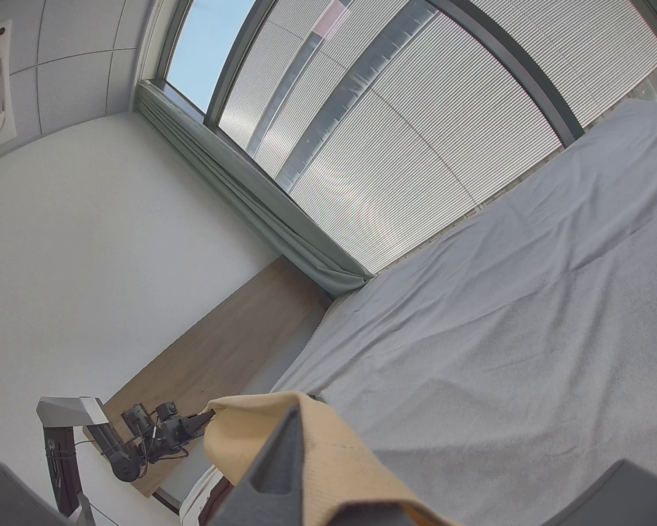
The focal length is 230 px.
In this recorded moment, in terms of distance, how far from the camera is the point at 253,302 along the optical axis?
1.221 m

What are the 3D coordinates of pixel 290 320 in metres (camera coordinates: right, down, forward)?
(-0.220, 0.337, 1.290)

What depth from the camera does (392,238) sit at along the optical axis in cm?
127.8

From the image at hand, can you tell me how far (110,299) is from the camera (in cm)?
78.1

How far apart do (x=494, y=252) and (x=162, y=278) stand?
55.52 inches

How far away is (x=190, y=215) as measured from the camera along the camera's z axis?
131.8 cm

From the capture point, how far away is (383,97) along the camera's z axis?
38.69 inches

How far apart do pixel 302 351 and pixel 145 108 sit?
7.717 feet

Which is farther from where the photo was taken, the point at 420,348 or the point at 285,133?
the point at 285,133

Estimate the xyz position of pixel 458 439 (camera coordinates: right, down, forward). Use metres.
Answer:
(0.193, 0.245, 0.244)

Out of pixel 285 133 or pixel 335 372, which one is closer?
pixel 335 372

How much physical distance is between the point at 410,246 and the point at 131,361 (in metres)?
1.507

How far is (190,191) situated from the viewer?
4.640ft

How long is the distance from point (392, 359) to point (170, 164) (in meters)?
1.896

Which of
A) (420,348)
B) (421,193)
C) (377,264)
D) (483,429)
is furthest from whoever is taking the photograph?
(377,264)

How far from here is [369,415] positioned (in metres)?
0.423

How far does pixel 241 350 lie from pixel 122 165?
5.026ft

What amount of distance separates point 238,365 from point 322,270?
722 millimetres

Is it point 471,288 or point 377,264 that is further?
point 377,264

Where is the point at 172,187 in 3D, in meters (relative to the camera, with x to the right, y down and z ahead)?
(-1.069, -0.554, 1.341)

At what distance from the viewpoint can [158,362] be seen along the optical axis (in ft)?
2.532

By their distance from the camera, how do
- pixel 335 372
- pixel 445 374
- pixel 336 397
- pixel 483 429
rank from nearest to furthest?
pixel 483 429, pixel 445 374, pixel 336 397, pixel 335 372

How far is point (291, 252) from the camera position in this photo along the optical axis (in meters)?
1.417
